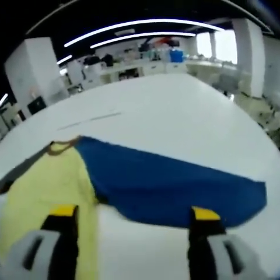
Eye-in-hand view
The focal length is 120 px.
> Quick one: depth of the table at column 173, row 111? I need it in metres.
0.362
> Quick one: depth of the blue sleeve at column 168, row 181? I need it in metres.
0.183
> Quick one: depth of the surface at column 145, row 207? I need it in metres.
0.155
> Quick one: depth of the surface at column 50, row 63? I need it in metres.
2.002
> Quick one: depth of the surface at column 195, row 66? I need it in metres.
2.222
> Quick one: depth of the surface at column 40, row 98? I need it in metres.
1.861
